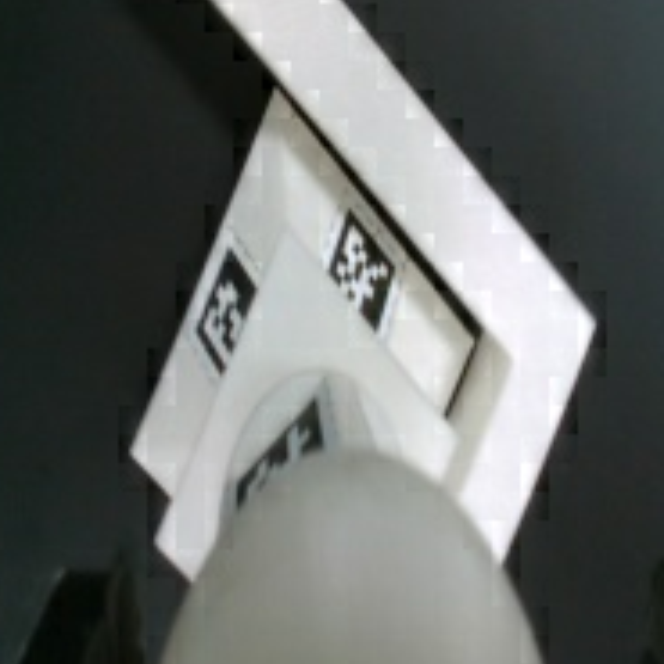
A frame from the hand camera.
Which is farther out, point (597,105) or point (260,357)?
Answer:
Point (597,105).
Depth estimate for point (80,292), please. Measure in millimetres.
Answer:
Roughly 195 mm.
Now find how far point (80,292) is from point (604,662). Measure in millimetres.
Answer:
Roughly 212 mm.
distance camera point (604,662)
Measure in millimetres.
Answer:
Roughly 225 mm.
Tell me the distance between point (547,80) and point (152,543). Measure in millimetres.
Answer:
Roughly 168 mm.
